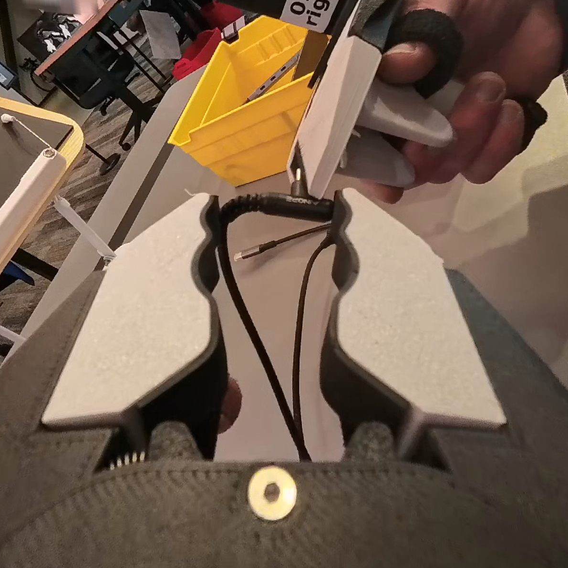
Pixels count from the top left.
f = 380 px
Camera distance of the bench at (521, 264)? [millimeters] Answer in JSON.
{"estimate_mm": 245}
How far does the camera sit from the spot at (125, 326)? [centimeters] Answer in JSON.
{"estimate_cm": 7.9}
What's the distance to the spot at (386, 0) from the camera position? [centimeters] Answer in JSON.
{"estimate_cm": 13.7}
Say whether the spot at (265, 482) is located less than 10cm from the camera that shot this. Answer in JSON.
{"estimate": true}
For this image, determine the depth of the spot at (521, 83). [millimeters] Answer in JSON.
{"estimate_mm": 198}
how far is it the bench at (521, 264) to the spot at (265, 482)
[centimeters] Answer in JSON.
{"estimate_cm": 24.5}
